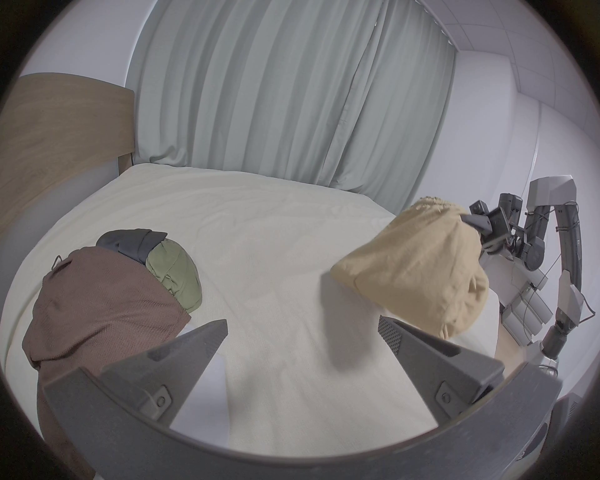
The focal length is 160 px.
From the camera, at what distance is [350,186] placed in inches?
56.61

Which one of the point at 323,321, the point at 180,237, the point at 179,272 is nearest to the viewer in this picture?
the point at 179,272

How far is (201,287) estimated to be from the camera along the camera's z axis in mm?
250

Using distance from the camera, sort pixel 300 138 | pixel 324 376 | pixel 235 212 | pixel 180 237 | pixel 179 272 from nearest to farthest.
1. pixel 324 376
2. pixel 179 272
3. pixel 180 237
4. pixel 235 212
5. pixel 300 138

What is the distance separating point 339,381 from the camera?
0.182m

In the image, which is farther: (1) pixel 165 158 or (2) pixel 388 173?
(2) pixel 388 173

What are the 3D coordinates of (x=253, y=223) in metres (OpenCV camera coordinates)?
(-0.140, -0.053, 0.479)

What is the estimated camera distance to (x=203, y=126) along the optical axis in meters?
0.786

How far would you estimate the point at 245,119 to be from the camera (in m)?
0.860

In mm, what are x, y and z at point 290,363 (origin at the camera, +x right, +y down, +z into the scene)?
(-13, 172, 193)

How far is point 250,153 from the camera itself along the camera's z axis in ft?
3.318

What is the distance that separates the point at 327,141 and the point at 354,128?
0.920ft

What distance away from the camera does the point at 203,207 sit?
18.74 inches

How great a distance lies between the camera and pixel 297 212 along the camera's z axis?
652 millimetres

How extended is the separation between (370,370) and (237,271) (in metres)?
0.297

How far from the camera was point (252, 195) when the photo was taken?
69.1 centimetres

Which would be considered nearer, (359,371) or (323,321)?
(359,371)

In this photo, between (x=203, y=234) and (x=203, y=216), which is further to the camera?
(x=203, y=216)

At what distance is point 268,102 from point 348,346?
1257mm

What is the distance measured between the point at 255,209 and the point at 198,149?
0.744 m

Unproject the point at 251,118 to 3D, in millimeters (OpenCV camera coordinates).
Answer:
(-317, -791, 877)

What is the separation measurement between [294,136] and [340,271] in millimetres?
1086

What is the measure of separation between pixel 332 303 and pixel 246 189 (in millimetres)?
644
